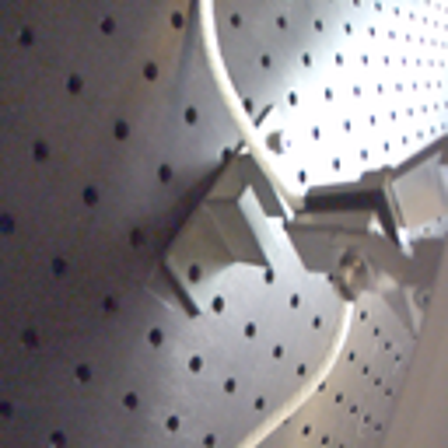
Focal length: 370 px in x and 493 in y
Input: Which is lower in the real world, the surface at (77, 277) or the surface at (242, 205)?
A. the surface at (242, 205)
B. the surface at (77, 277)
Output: B
